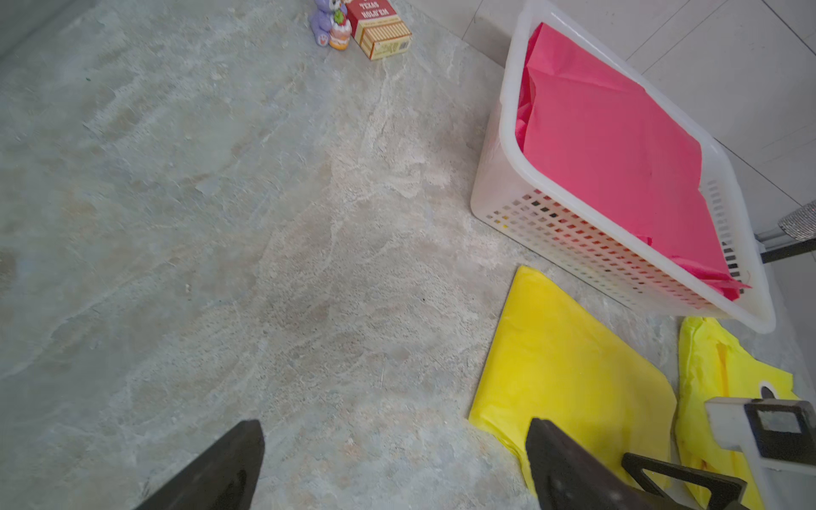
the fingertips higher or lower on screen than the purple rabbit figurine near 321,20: Lower.
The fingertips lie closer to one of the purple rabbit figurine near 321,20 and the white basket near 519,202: the white basket.
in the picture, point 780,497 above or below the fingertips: Below.
